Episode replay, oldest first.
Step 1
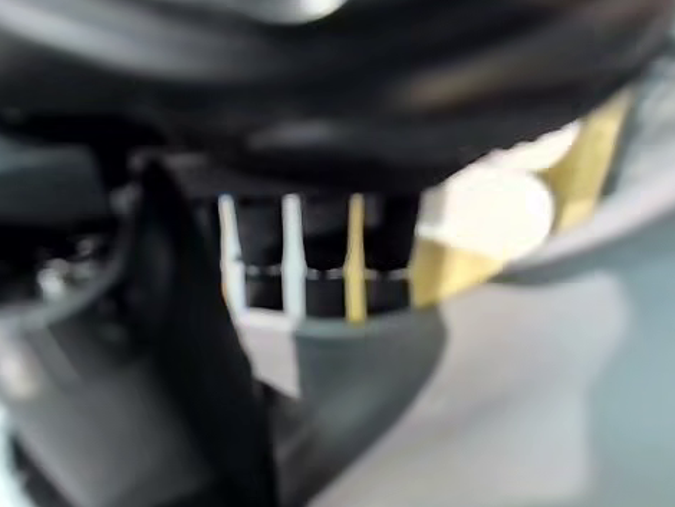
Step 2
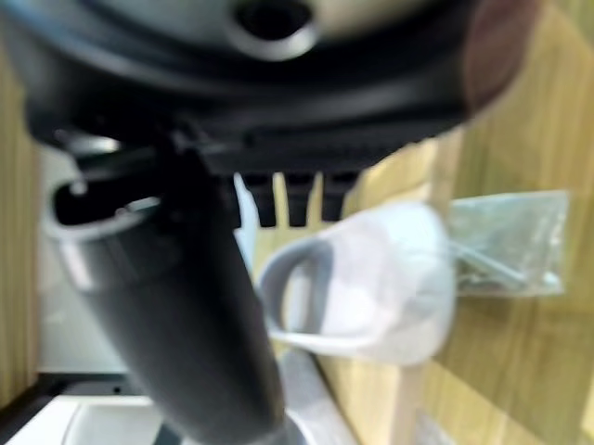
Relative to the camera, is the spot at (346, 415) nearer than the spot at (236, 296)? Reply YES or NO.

NO

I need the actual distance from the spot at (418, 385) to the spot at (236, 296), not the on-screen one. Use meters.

0.152

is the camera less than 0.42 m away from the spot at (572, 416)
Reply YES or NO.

YES

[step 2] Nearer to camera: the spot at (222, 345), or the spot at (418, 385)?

spot at (222, 345)

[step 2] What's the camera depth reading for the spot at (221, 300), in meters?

0.070

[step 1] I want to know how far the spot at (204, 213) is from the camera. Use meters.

0.092

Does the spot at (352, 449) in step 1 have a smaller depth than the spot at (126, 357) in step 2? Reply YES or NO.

NO

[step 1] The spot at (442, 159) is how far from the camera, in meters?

0.067

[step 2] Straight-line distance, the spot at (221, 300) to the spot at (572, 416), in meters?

0.306

